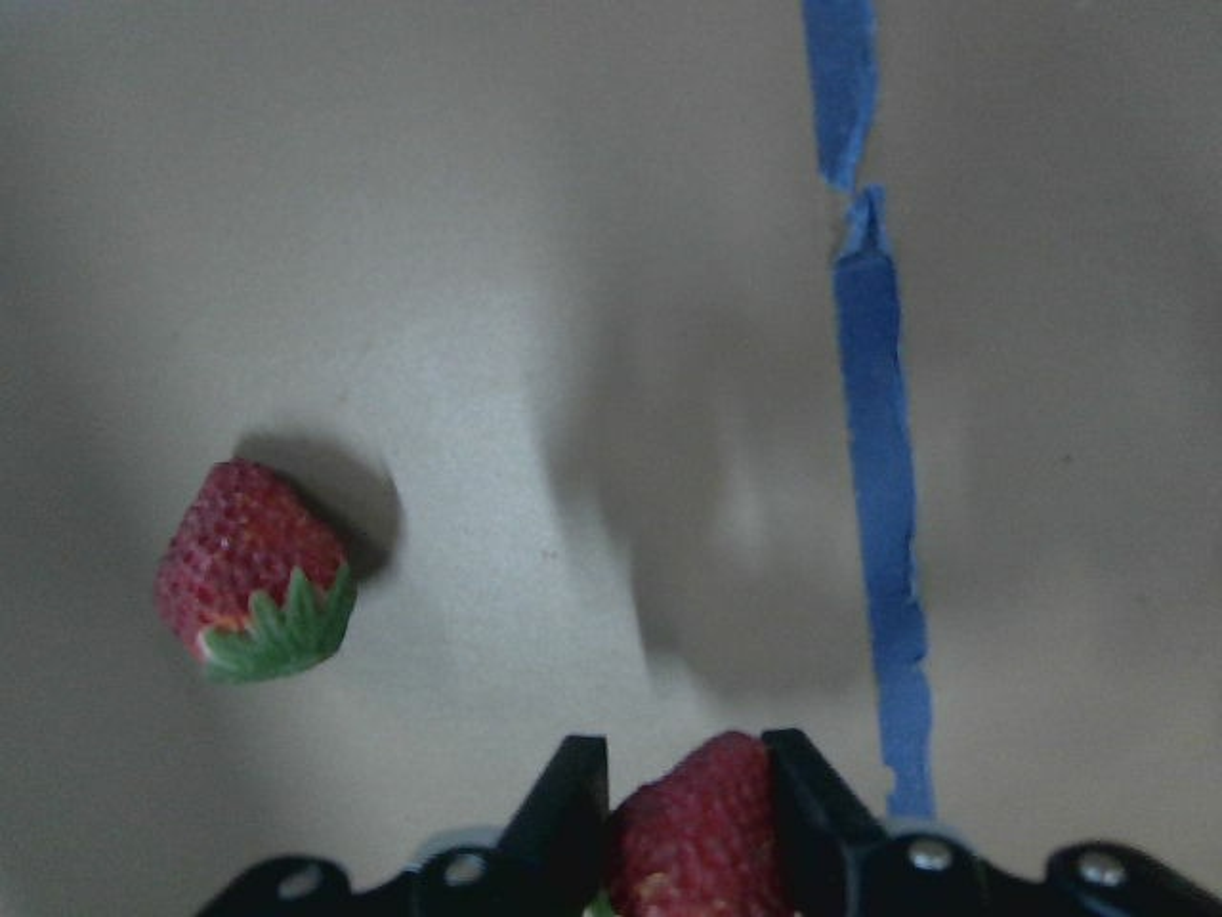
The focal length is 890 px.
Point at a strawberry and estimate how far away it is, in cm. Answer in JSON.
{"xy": [256, 591], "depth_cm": 14.6}
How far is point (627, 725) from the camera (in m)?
0.177
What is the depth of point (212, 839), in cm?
20.9
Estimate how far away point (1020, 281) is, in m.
0.134
